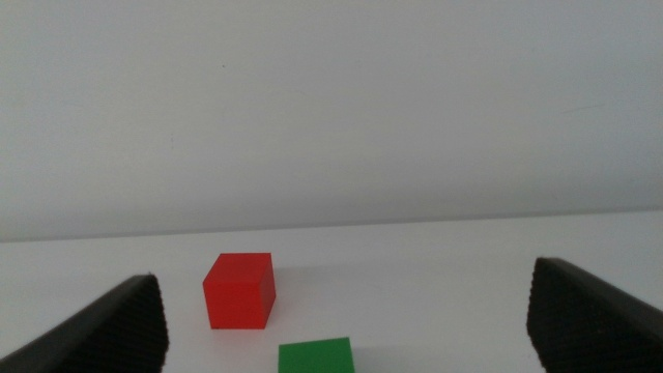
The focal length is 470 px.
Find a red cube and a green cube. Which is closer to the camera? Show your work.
Red cube: at (238, 284), depth ≈ 39.4 cm
Green cube: at (321, 356), depth ≈ 30.2 cm
Depths: 30.2 < 39.4
Answer: green cube
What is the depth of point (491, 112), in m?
0.619
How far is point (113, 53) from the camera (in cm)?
59.0
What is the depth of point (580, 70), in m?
0.602
